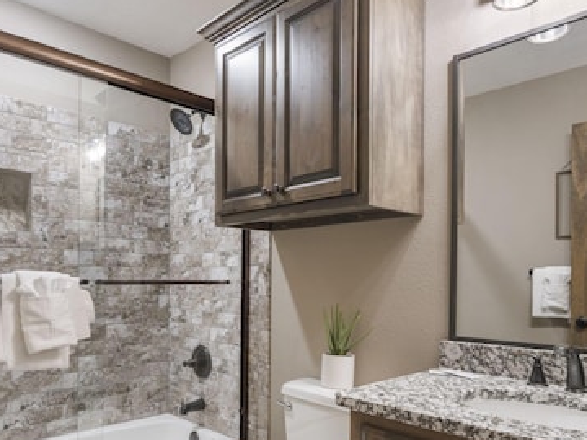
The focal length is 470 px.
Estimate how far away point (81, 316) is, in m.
1.959
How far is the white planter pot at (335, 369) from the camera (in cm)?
184.5
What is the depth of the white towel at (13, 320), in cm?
174.3
